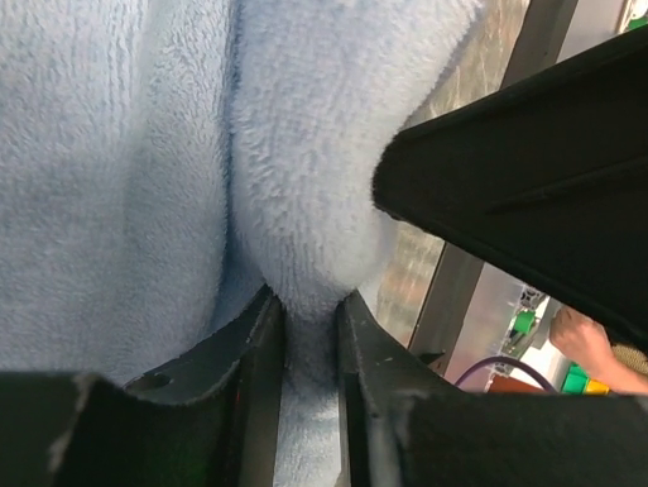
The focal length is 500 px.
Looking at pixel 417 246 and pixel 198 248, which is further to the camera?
pixel 417 246

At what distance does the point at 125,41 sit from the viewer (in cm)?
9.6

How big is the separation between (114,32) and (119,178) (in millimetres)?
30

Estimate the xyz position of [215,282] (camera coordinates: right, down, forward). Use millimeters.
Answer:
(-30, 11, 137)

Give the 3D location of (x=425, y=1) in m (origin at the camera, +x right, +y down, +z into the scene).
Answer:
(0.022, -0.052, 0.104)

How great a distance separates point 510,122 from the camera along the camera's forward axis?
109 mm

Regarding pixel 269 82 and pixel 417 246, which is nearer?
pixel 269 82

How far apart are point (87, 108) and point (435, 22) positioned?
0.244ft

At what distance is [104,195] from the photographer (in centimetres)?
10.5

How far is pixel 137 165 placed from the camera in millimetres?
110

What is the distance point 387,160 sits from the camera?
122mm

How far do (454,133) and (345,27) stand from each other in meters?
0.04

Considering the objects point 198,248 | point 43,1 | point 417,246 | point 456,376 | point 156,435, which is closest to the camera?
point 156,435

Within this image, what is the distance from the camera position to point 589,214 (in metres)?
0.10

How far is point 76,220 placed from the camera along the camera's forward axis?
0.335 ft

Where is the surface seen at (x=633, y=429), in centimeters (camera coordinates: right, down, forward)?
(2.0, 1.2, 3.2)

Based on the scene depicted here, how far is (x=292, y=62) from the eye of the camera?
0.11m

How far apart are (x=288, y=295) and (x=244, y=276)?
2.0cm

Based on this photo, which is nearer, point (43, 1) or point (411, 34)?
point (43, 1)

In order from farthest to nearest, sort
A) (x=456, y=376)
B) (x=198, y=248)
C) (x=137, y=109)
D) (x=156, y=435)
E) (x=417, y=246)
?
(x=456, y=376), (x=417, y=246), (x=198, y=248), (x=137, y=109), (x=156, y=435)

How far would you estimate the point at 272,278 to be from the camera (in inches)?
5.02

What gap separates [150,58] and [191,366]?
64 mm
